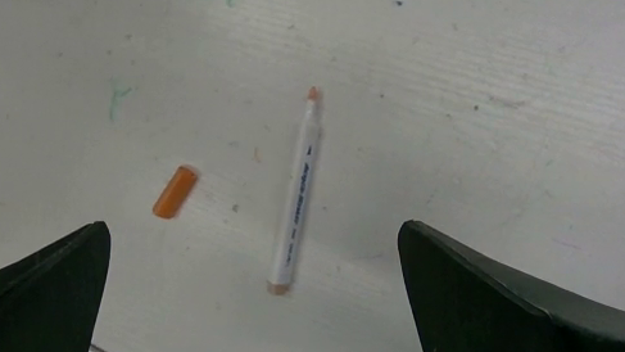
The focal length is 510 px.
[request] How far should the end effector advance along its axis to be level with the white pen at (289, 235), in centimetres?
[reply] Roughly 5.8 centimeters
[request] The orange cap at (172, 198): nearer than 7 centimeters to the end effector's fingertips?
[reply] No
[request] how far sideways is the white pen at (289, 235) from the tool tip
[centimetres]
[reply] 1.8 centimeters right
